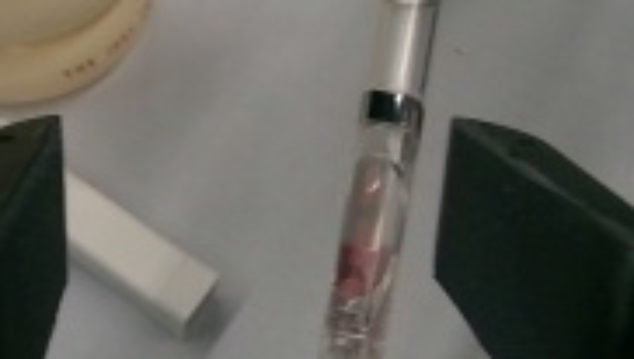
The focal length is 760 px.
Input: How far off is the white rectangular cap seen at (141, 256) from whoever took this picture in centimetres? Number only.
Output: 22.1
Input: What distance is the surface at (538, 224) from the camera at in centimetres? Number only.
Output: 9.3
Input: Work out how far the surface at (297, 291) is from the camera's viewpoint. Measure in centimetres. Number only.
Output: 24.9
